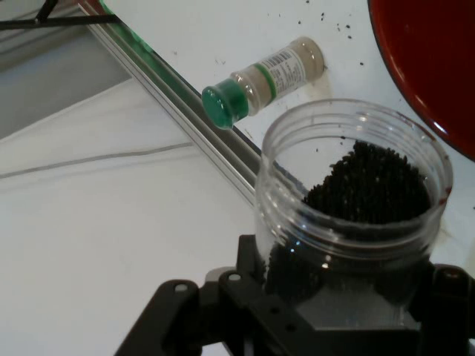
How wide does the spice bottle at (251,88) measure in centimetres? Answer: Roughly 3.4 cm.
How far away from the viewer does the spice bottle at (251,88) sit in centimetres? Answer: Roughly 35.5 cm.
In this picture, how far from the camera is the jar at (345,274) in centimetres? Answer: Roughly 13.7 cm.
